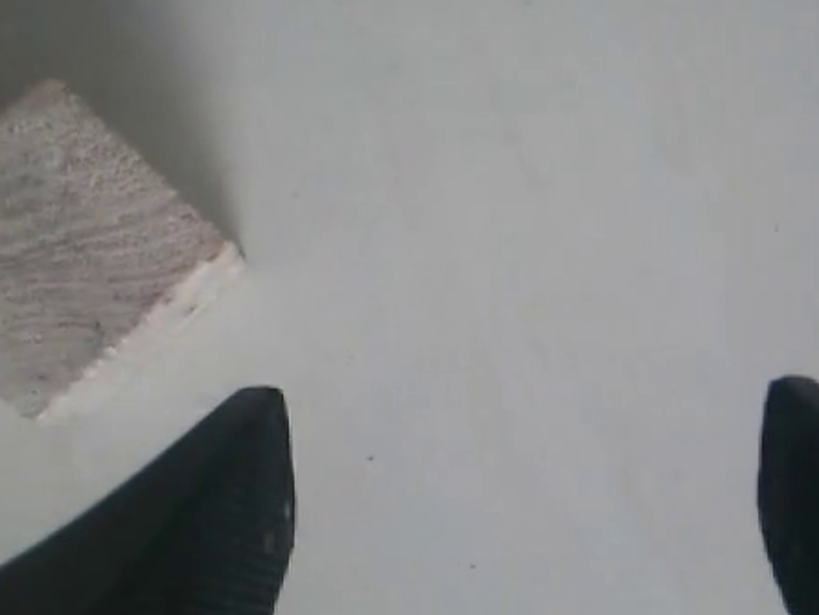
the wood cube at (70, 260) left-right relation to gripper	left
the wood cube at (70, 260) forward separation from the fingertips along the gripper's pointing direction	6.2 centimeters
